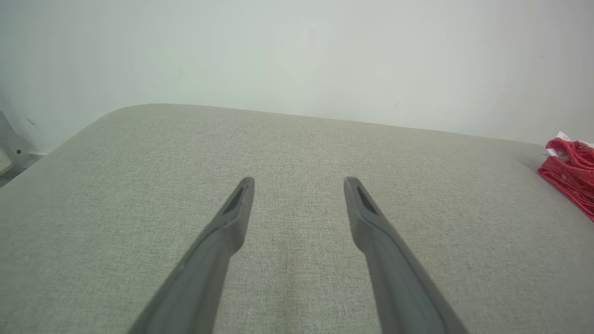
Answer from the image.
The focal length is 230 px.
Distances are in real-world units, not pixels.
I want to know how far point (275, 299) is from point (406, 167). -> 24.1 centimeters
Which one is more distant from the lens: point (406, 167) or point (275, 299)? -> point (406, 167)
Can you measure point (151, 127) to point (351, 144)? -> 30.3 centimeters
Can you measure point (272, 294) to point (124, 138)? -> 29.3 centimeters
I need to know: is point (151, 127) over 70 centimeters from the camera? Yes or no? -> no
